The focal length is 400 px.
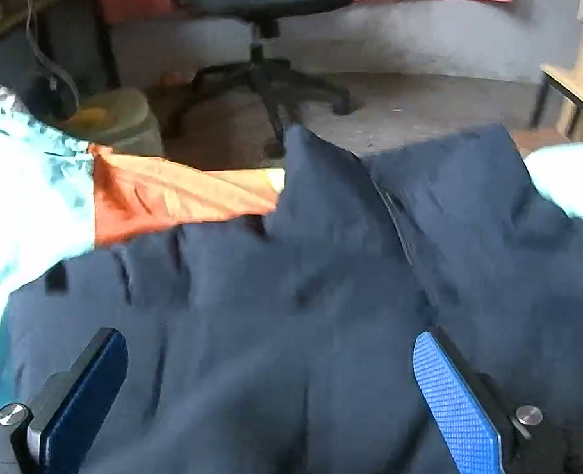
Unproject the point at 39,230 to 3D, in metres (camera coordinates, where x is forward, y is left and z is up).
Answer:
(0.223, 0.168, 0.003)

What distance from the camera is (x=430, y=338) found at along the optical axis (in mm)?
104

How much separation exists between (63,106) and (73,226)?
59.3 centimetres

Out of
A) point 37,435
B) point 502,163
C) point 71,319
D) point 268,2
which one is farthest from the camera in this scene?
point 268,2

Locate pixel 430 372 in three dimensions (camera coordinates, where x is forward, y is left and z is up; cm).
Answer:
(10.1, -3.9, -3.8)

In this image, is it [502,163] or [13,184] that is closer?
[13,184]

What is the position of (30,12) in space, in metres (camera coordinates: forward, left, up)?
(0.664, 0.616, 0.533)

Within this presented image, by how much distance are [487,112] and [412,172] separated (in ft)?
4.915

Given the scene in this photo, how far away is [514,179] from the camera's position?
28.3 cm

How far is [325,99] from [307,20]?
1.286ft

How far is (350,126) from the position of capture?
1.334 meters

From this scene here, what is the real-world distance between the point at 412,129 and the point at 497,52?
91.5 cm

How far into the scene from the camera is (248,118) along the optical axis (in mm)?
1341

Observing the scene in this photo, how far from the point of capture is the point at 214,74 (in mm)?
1502

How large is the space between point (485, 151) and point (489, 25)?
1.808 metres

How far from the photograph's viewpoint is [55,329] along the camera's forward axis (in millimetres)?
151

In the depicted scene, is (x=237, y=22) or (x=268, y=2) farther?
(x=237, y=22)

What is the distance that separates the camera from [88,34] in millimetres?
1278

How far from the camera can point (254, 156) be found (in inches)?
46.16

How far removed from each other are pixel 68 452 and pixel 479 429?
0.290ft

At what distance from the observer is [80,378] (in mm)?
81

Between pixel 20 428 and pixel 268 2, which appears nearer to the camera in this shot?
pixel 20 428

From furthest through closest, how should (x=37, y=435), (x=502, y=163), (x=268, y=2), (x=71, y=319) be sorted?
1. (x=268, y=2)
2. (x=502, y=163)
3. (x=71, y=319)
4. (x=37, y=435)
